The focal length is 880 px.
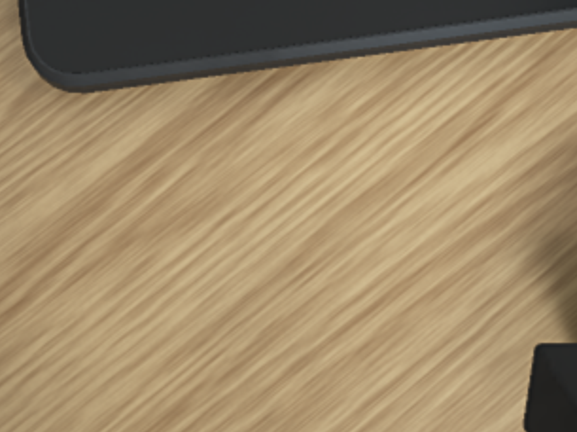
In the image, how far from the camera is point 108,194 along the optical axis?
0.539 ft

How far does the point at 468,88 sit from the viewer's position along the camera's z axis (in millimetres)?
172

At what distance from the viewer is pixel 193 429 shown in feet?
0.524

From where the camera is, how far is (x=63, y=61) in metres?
0.158

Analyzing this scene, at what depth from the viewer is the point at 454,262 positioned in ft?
0.549

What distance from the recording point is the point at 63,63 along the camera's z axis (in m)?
0.158
